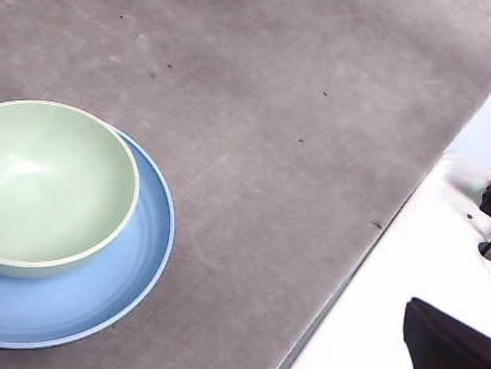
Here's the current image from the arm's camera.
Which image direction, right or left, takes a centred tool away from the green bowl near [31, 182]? Right
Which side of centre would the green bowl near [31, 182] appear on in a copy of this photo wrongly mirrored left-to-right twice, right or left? Left
